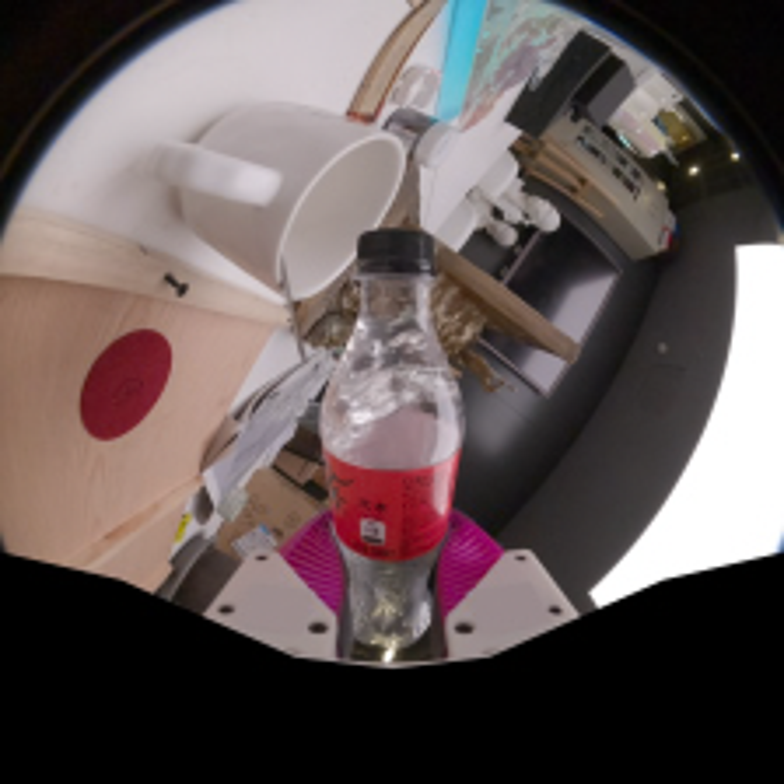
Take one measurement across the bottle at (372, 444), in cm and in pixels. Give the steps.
True size: about 4.4 cm
Opposite edges: (323, 444), (460, 444)
Size in the image = 460 - 323 = 137 px
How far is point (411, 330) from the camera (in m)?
0.095
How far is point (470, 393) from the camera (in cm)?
245.8
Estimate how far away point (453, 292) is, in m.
0.485
